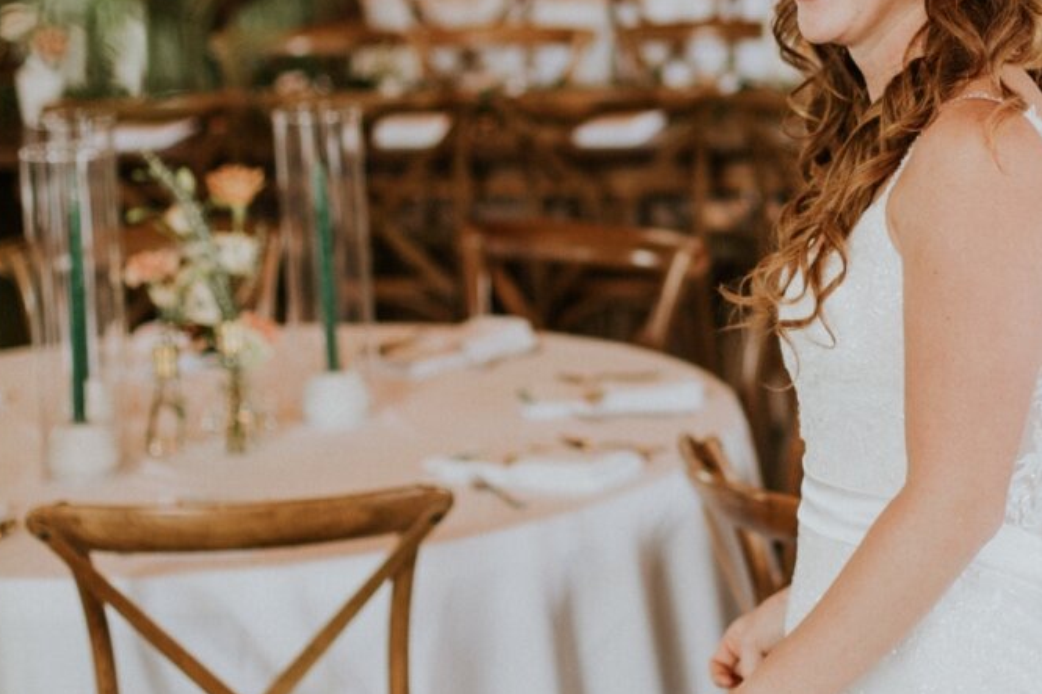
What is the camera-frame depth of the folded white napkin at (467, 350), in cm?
406.6
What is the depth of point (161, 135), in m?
6.56
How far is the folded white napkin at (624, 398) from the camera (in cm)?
374.2
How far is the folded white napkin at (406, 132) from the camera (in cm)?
652.7
